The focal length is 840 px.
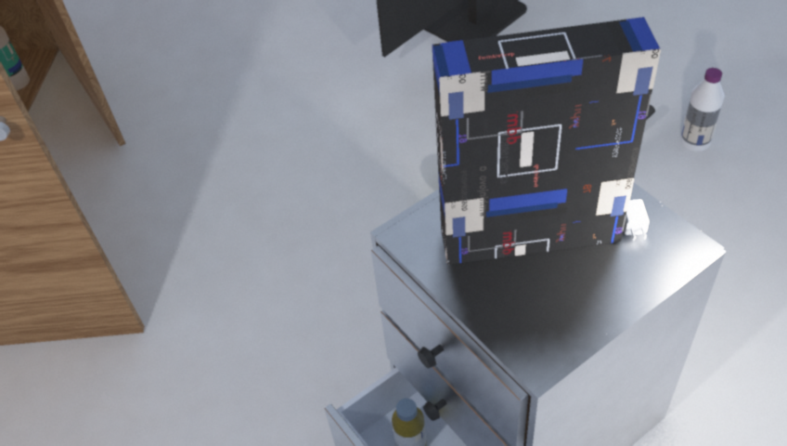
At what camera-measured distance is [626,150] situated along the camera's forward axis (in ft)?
2.934

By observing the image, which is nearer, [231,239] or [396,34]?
[231,239]

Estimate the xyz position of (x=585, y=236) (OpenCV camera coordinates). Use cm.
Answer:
(22.8, 1.6, 99.9)

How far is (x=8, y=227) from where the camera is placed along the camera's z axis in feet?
4.118

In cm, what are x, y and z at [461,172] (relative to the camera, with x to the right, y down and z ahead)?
(7.2, -5.4, 89.2)

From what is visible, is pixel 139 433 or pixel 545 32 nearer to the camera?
pixel 545 32

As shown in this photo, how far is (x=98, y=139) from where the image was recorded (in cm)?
182.8

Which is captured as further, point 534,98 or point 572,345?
point 572,345

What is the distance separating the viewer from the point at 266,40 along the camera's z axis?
2.012 meters

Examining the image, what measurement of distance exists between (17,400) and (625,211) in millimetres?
1059

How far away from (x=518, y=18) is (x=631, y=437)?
42.98 inches

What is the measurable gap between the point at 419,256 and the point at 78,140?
1.104 metres

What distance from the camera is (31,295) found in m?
1.387

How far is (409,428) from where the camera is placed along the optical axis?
1.221m

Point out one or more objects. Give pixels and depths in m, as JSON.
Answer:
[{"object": "bottle", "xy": [408, 424], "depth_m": 1.218}]

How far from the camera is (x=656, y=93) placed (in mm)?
1791

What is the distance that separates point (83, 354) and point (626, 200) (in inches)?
39.09

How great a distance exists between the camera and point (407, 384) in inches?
52.04
